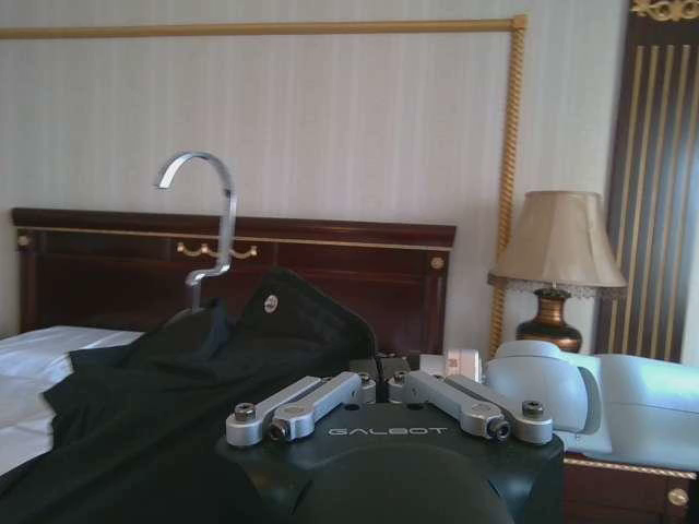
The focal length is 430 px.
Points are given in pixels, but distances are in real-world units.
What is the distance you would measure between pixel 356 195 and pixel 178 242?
0.790m

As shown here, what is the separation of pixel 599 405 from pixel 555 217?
1.107 metres

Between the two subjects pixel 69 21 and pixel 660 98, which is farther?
pixel 69 21

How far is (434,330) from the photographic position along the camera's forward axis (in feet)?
5.619

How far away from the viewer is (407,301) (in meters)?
1.725

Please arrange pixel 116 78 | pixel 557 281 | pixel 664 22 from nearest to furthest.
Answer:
1. pixel 557 281
2. pixel 664 22
3. pixel 116 78

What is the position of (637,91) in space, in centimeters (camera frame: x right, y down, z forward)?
(105.6, -65.1, 157.8)

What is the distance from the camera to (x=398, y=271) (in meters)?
1.720

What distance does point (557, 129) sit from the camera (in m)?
1.644

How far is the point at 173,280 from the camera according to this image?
1869 mm

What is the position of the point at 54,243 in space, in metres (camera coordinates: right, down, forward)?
(-1.352, -0.105, 1.937)

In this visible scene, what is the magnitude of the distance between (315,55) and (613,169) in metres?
1.253

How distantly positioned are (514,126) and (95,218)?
5.915 feet

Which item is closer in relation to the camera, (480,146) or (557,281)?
(557,281)

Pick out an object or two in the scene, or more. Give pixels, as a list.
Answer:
- snap (270, 302)

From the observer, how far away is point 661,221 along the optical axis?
5.230 ft

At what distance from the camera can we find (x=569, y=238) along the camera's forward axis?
1323 millimetres

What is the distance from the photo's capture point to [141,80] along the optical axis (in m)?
1.876
